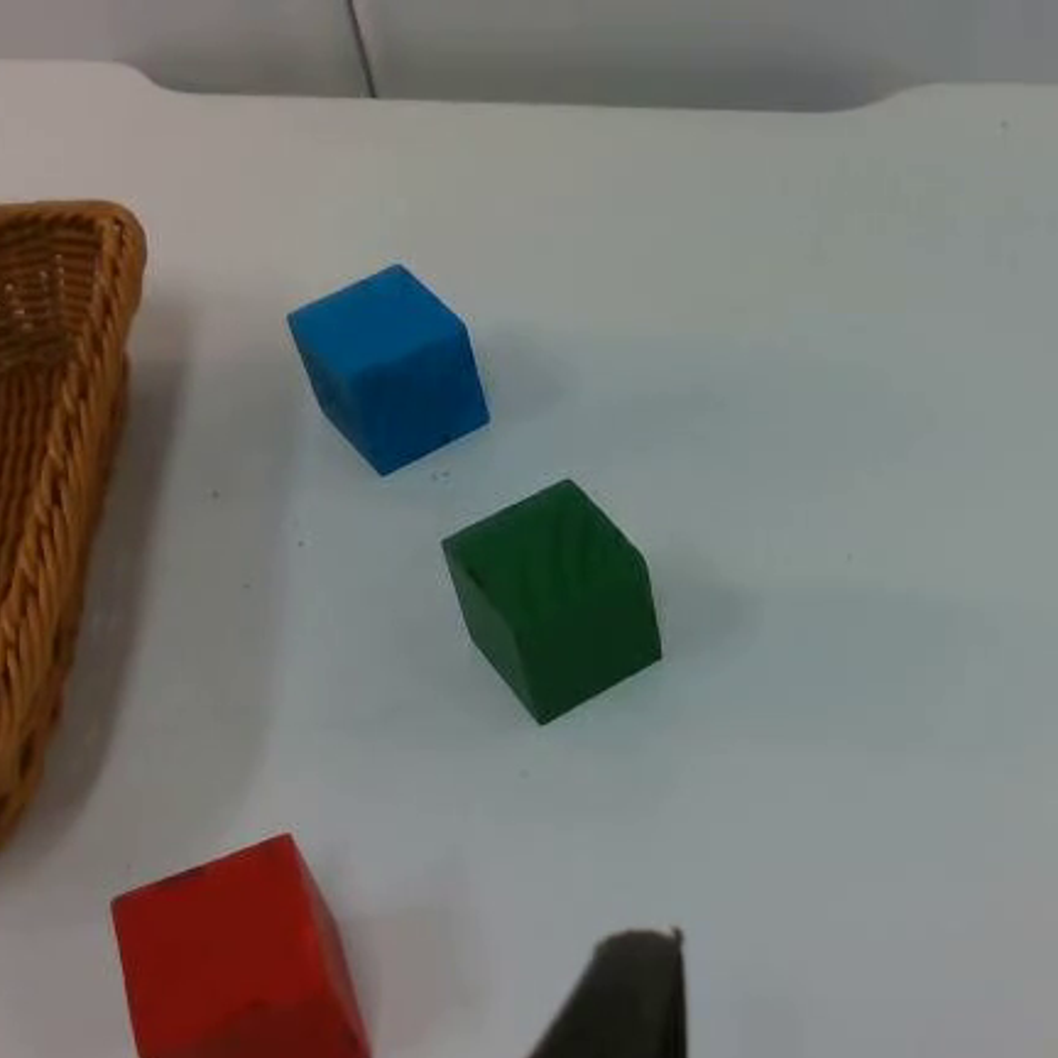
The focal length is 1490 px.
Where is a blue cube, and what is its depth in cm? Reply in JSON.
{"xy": [388, 353], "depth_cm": 54.2}
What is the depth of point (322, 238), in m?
0.681
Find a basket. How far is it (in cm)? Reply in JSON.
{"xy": [50, 268], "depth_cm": 59.0}
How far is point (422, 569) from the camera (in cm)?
54.3
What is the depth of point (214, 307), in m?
0.651
